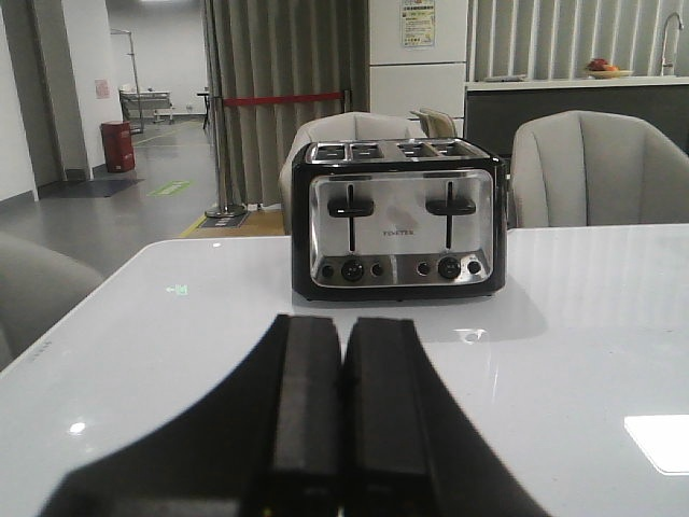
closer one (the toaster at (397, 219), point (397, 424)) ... point (397, 424)
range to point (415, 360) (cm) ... 9.8
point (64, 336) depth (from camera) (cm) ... 59.6
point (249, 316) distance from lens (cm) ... 63.3
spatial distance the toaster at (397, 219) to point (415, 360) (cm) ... 52.5
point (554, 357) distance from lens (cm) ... 52.2
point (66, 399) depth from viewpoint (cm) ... 47.6
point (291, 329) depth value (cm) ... 10.9
